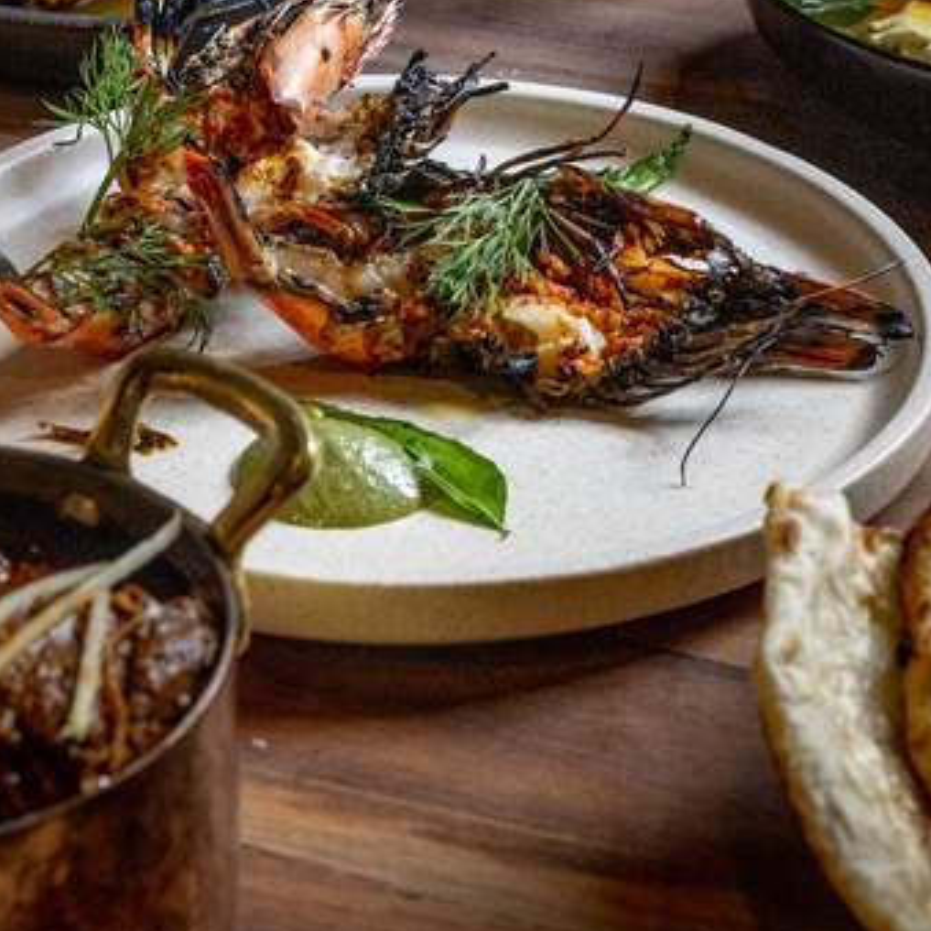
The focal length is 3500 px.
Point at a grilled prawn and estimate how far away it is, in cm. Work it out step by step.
Position in the image: (536, 284)
Endpoints: (212, 234), (904, 333)
Span in pixels = √((904 - 212)² + (333 - 234)²) = 699 px
True span ≈ 17.8 cm
Distance = focal length × true span / span in pixels = 3500 × 17.8 / 699 = 89.1 cm
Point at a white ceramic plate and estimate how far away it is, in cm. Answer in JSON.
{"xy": [550, 460], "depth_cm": 86.7}
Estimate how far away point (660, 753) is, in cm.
79.9
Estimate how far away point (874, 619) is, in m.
0.76
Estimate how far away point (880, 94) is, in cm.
97.5
